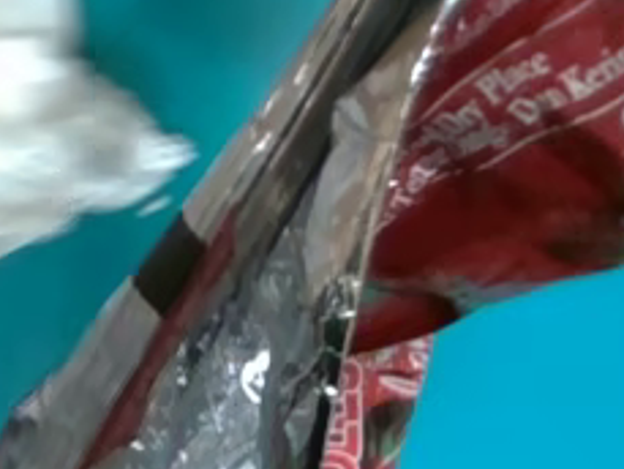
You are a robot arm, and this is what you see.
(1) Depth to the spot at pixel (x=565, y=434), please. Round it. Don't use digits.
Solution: Twenty-six centimetres
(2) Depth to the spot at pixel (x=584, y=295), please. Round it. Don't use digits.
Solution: Twenty-six centimetres
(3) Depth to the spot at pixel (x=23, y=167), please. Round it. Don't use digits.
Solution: Twenty-one centimetres
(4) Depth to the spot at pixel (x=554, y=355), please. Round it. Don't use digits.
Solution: Twenty-six centimetres
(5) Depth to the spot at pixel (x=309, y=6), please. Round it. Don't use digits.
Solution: Twenty-three centimetres
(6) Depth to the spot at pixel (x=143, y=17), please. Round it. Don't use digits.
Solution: Twenty-two centimetres
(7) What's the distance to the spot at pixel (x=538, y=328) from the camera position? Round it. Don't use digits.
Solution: Twenty-five centimetres
